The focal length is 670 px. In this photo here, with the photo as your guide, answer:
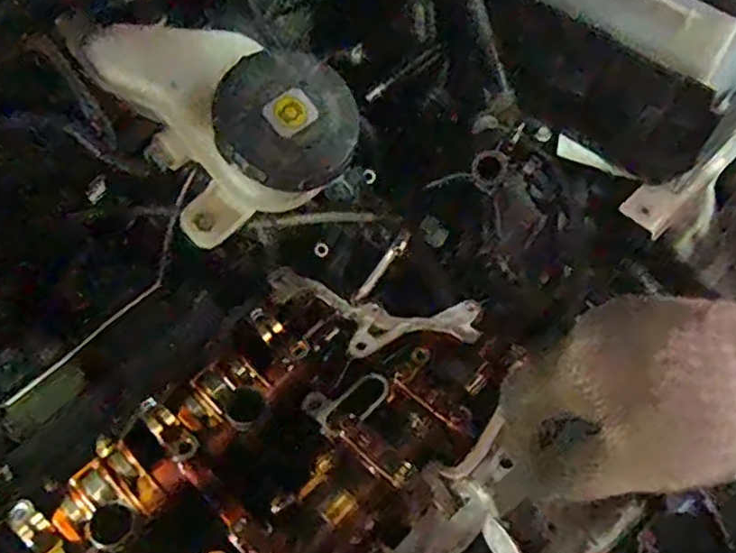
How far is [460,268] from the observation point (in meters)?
0.537

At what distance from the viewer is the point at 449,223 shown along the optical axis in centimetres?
53.6

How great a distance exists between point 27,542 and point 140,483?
6.9 centimetres

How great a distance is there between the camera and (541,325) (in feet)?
1.722

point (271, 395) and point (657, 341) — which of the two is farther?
point (271, 395)

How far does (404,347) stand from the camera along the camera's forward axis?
0.454 metres

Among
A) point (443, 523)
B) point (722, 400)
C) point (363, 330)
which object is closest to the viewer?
point (722, 400)

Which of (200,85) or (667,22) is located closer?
(200,85)

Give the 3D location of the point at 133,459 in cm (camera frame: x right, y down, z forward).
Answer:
(-14.9, 11.7, 42.5)

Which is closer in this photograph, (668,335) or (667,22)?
(668,335)

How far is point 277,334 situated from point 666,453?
0.264 metres

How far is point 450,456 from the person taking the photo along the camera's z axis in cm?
39.7

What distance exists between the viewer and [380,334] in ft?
1.530

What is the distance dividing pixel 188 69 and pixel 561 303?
325 mm

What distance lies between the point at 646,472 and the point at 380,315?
0.221 metres

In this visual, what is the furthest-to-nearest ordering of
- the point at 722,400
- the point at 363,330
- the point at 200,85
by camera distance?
the point at 363,330, the point at 200,85, the point at 722,400

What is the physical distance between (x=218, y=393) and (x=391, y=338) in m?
0.123

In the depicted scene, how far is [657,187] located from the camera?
0.528 metres

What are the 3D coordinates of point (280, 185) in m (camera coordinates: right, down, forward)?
(-0.042, -0.044, 0.322)

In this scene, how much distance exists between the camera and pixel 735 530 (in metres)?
0.374

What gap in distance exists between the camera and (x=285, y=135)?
12.66 inches

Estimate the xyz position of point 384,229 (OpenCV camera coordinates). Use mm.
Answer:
(12, -35, 493)

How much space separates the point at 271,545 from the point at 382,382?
0.398 feet
